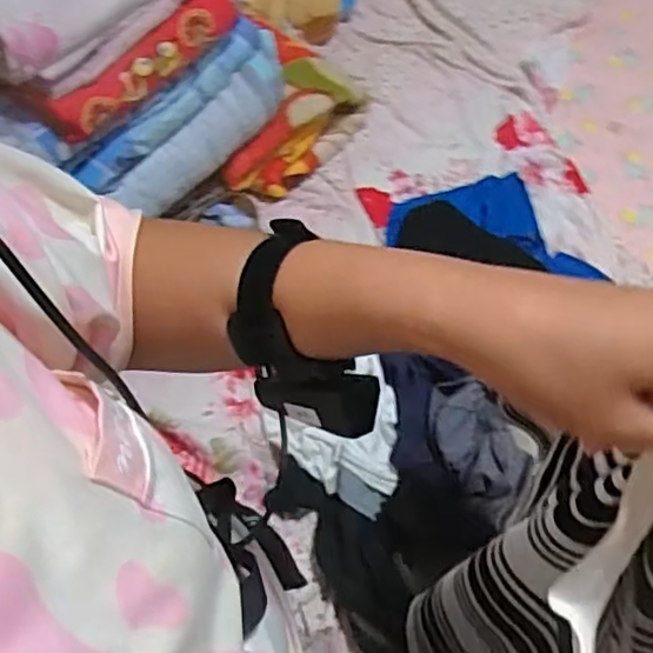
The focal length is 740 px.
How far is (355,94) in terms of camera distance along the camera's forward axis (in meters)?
1.412

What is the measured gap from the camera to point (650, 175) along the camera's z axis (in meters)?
1.418

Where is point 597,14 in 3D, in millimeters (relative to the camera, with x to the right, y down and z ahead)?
(578, -669, 1619)

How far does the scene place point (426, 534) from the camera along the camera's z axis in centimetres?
102.5

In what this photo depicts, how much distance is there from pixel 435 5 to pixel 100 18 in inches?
33.78

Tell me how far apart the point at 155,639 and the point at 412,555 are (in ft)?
2.455

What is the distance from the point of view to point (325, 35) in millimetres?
1629

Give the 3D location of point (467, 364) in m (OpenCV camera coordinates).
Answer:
(0.058, 0.015, 0.313)

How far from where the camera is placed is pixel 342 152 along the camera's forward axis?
56.92 inches

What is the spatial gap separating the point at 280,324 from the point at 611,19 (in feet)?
5.030

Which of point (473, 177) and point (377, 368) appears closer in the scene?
point (377, 368)

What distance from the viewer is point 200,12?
1089 mm

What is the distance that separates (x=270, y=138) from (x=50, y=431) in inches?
43.72

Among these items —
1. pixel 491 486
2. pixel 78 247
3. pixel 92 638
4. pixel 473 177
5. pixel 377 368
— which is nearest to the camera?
pixel 92 638

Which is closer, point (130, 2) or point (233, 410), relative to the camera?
point (130, 2)

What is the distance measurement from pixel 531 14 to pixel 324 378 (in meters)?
1.468

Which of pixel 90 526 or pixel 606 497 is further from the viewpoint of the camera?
pixel 606 497

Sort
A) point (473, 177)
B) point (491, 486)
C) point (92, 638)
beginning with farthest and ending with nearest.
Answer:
point (473, 177)
point (491, 486)
point (92, 638)

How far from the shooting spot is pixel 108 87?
40.26 inches

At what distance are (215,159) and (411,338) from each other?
1018mm

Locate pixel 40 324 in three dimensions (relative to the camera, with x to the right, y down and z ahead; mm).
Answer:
(-128, -1, 324)

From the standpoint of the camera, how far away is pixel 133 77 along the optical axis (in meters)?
1.045

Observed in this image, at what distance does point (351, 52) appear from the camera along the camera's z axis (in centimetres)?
161.7
